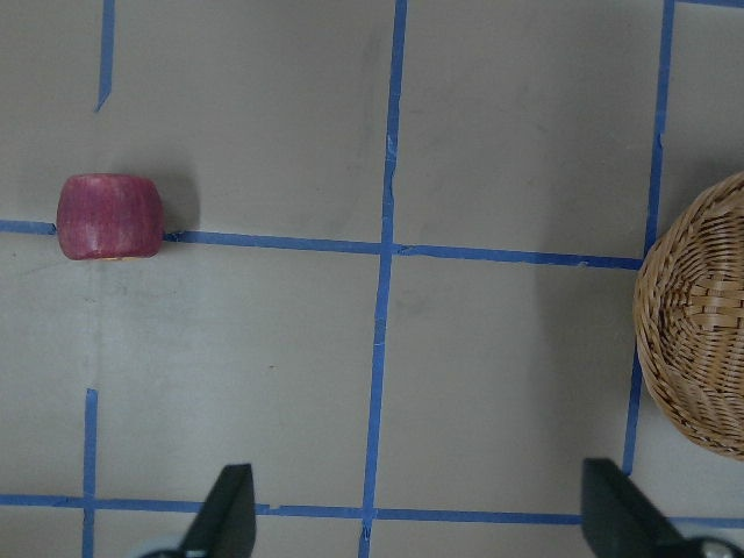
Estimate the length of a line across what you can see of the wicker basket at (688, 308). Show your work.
Actual span ≈ 18.2 cm
Edge pixels: (688, 208), (688, 437)
Span in the image = 437 - 208 = 229 px
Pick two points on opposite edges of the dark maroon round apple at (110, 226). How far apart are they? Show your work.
Actual span ≈ 6.3 cm
Edge pixels: (109, 174), (111, 258)
Span in the image = √((111 - 109)² + (258 - 174)²) = 84 px
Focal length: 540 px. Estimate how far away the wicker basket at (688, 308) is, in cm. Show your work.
Depth = focal length × actual span / span in the image = 540 × 18.2 / 229 = 42.9 cm
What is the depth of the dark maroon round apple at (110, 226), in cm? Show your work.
Depth = focal length × actual span / span in the image = 540 × 6.3 / 84 = 40.5 cm
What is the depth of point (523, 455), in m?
0.49
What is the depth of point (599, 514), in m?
0.13
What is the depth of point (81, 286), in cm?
46.1
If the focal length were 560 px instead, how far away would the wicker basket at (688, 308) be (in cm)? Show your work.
Depth = focal length × actual span / span in the image = 560 × 18.2 / 229 = 44.5 cm
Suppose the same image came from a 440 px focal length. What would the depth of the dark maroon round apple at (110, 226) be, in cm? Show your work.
Depth = focal length × actual span / span in the image = 440 × 6.3 / 84 = 33.0 cm
